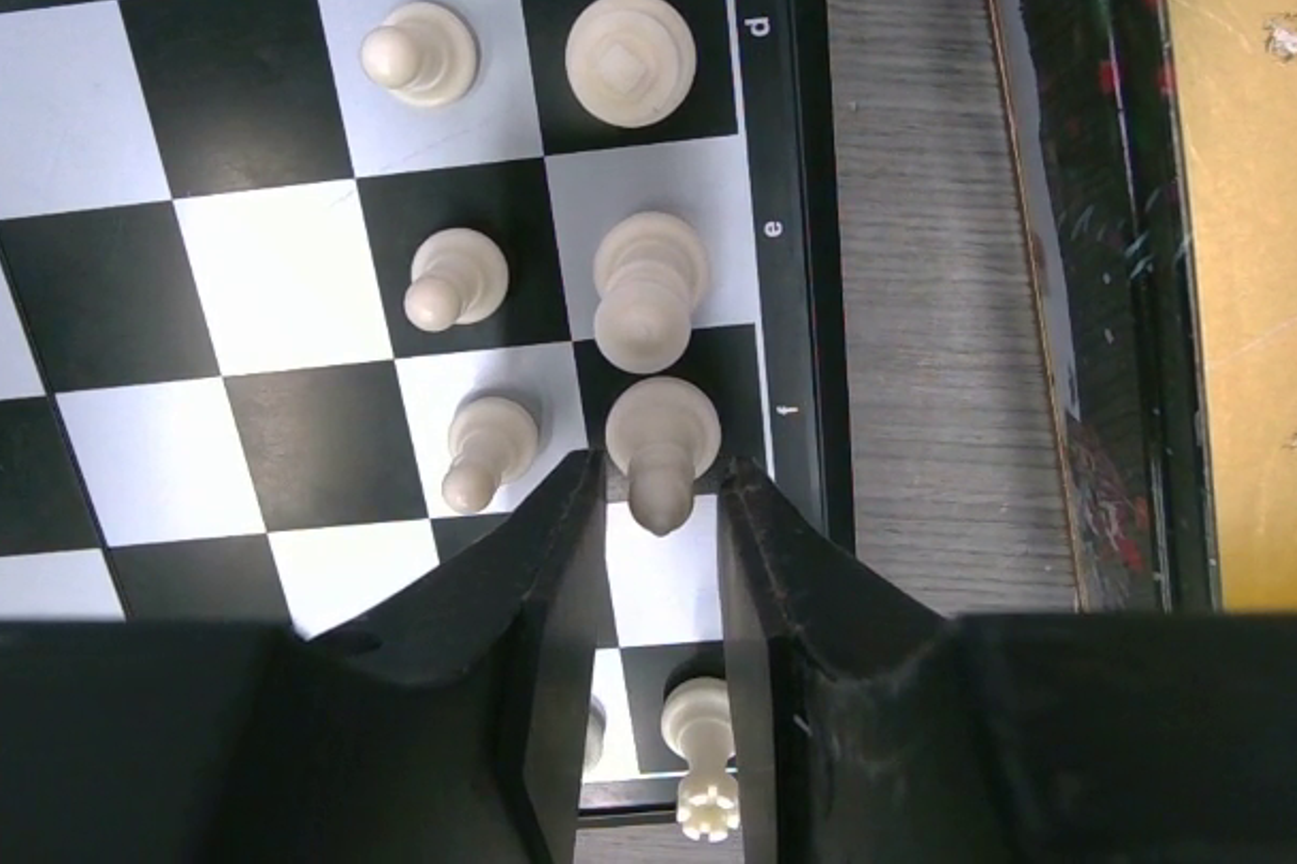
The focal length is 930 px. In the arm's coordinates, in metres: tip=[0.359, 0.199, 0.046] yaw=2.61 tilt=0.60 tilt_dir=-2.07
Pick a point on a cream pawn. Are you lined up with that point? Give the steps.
Cream pawn: pixel (491, 449)
Going straight down, the gripper lands at: (655, 475)
Offset right in the picture ≈ -0.028 m
Offset up in the picture ≈ 0.004 m
Picture right, in the arm's axes = (cos(yaw), sin(yaw)) = (cos(2.61), sin(2.61)) = (-0.862, 0.507)
Picture up, in the arm's axes = (-sin(yaw), cos(yaw)) = (-0.507, -0.862)
Move = offset right * picture right + offset up * picture up = -0.028 * (-0.862, 0.507) + 0.004 * (-0.507, -0.862) = (0.022, -0.018) m
Goal = tip + move = (0.359, 0.199) + (0.022, -0.018) = (0.381, 0.181) m
Distance to move = sqrt(0.022^2 + (-0.018)^2) = 0.028 m
Lined up (within 0.02 m)? 0.028 >= 0.02, so no
